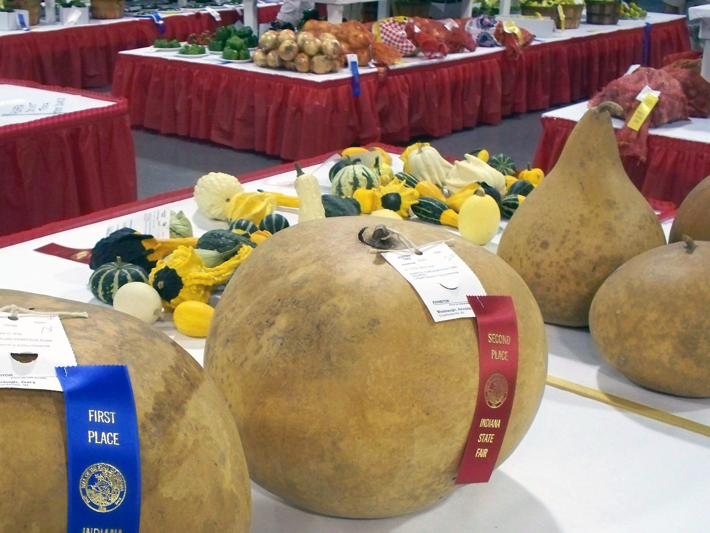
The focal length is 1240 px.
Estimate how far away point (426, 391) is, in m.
1.188
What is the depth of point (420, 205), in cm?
222.2
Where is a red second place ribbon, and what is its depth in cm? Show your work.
Location: (491, 384)
Endpoints: (481, 482), (501, 295)
Size in pixels = sqrt((501 - 481)^2 + (482 - 295)^2) = 188 px
Real size: about 18.4 cm
Depth = focal length * real size / size in pixels = 1240 * 18.4 / 188 = 121.4 cm
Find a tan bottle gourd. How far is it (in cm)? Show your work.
Location: (579, 223)
Endpoints: (546, 321), (619, 107)
Size in pixels = sqrt((619 - 546)^2 + (321 - 107)^2) = 226 px
Real size: about 30.8 cm
Depth = focal length * real size / size in pixels = 1240 * 30.8 / 226 = 169.0 cm
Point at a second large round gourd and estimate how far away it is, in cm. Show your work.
Location: (357, 369)
Endpoints: (214, 322), (528, 425)
Size in pixels = sqrt((528 - 214)^2 + (425 - 322)^2) = 330 px
Real size: about 32.6 cm
Depth = focal length * real size / size in pixels = 1240 * 32.6 / 330 = 122.5 cm
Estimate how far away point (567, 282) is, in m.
1.724
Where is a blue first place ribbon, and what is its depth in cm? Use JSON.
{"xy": [101, 495], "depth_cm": 93.9}
